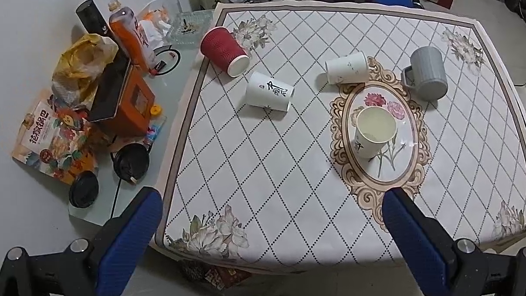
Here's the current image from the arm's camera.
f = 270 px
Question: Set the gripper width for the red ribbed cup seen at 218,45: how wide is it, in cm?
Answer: approx. 7.4 cm

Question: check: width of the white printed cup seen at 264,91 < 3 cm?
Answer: no

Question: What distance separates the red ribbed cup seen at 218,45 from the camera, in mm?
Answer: approx. 599 mm

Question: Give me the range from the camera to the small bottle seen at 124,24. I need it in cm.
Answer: approx. 54.5 cm

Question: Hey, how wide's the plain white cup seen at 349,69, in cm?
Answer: approx. 5.7 cm

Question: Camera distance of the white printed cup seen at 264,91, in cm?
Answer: approx. 52.7 cm

